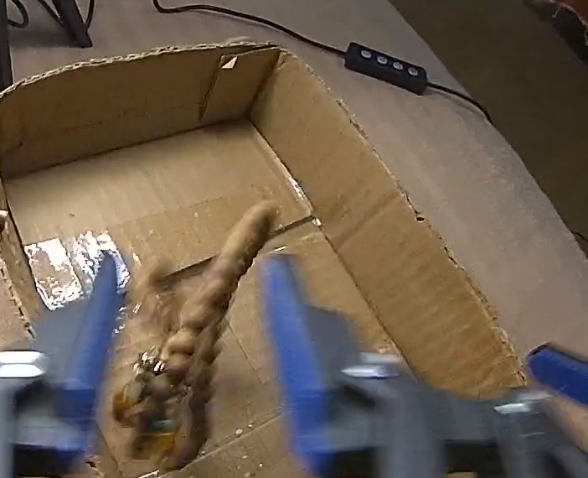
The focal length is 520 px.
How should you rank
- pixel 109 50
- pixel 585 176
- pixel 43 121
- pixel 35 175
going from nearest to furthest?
pixel 43 121 → pixel 35 175 → pixel 109 50 → pixel 585 176

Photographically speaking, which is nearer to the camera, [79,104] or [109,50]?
[79,104]

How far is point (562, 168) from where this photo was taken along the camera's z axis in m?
1.025

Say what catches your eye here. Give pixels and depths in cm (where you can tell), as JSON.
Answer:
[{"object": "brown wooden bead string", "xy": [198, 327]}, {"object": "open cardboard box", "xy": [390, 184], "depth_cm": 25.1}]

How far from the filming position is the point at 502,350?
0.228 m

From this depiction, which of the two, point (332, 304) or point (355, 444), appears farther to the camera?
point (332, 304)

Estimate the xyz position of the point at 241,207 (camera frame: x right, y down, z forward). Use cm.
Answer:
(-2.8, -1.7, 27.8)

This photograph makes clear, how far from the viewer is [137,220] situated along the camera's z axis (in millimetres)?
252

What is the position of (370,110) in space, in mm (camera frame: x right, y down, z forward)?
(57, -91, 365)

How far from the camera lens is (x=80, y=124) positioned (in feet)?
0.767

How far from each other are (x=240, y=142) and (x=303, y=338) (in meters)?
0.223

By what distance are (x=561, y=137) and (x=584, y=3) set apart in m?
0.559

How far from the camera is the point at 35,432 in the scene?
0.067 meters

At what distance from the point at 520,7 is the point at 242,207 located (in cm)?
150.1

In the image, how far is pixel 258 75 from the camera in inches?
11.01

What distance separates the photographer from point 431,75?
1.399ft

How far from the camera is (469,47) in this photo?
1135mm

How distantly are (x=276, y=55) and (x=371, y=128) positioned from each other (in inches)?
4.27
